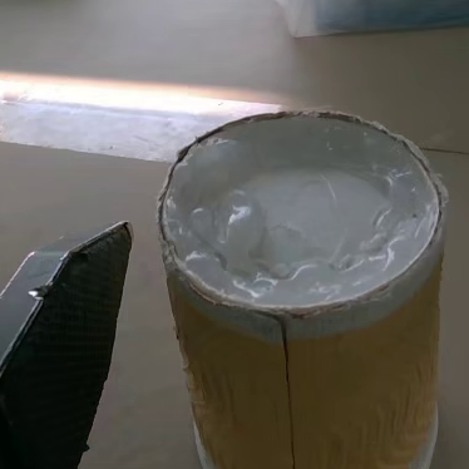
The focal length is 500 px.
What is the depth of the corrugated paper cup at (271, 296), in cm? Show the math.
Actual size ≈ 4.8 cm
Endpoints: (171, 296), (438, 296)
Size in the image = 438 - 171 = 267 px
Depth = focal length · actual size / size in the image = 500 · 4.8 / 267 = 9.0 cm
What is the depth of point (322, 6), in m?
0.322
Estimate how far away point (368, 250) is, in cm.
8.3
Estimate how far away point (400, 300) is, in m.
0.080
